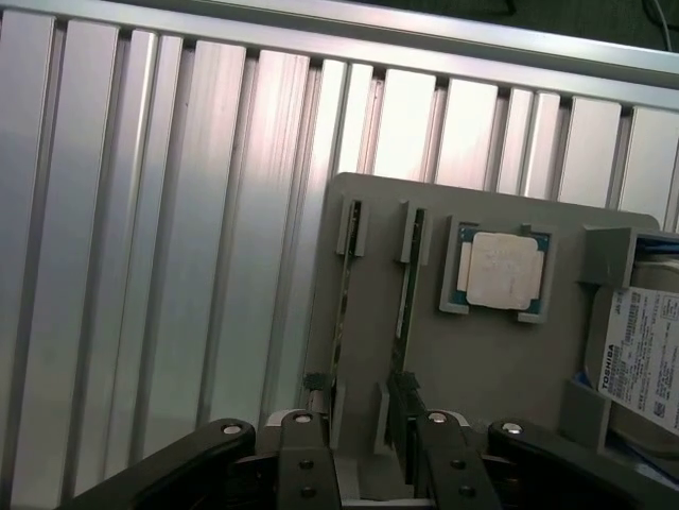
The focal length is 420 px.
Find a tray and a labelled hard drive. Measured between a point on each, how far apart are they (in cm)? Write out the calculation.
Tray: at (499, 372), depth ≈ 25.5 cm
Labelled hard drive: at (642, 362), depth ≈ 20.4 cm
Gap across the image ≈ 5.5 cm
Depth gap = 25.5 − 20.4 = 5.1 cm
Straight-line distance = √(gap across the image² + depth gap²) = √(5.5² + 5.1²) = 7.5 cm
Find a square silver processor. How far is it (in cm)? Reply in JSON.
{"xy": [499, 271], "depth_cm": 24.1}
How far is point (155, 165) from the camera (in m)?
0.262
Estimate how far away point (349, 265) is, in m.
0.248
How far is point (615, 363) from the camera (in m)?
0.222
